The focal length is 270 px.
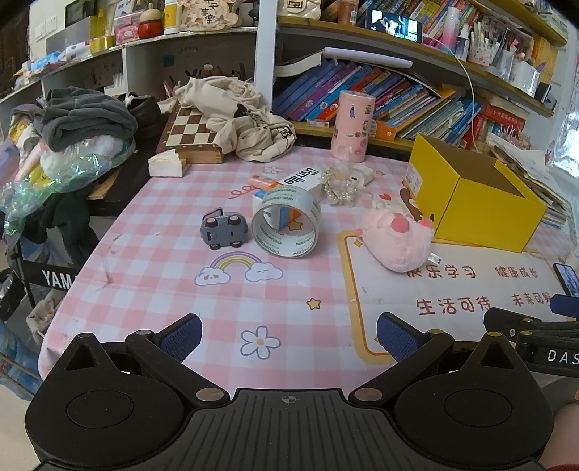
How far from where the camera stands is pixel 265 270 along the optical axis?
1.086 feet

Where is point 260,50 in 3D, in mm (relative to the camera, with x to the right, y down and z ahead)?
(-70, -453, 487)

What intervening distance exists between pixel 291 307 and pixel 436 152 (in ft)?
1.203

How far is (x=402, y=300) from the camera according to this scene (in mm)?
311

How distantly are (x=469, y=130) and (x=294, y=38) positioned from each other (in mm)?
623

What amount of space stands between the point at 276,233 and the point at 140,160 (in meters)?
0.358

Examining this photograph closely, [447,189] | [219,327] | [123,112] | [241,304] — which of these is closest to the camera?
[219,327]

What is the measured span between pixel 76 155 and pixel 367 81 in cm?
70.0

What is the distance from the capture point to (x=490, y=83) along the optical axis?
528mm

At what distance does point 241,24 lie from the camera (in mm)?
499

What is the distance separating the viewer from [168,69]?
0.727 meters

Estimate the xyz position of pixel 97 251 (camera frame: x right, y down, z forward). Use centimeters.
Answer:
(-28.8, 0.1, 32.8)

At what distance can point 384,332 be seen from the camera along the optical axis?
0.419 ft

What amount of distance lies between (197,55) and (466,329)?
1031 millimetres

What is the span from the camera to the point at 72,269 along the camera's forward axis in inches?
28.70

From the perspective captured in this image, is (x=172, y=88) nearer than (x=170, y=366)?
No

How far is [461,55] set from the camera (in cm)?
46.0

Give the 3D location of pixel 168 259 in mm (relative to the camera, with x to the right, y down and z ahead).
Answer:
(-161, 12, 330)

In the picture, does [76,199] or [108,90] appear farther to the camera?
[108,90]

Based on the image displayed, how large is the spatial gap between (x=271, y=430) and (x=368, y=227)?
1.061 ft

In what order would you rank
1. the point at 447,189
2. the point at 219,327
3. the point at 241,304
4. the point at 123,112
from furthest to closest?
1. the point at 123,112
2. the point at 447,189
3. the point at 241,304
4. the point at 219,327

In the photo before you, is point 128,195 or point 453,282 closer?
point 453,282

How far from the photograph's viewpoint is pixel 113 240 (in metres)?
0.348
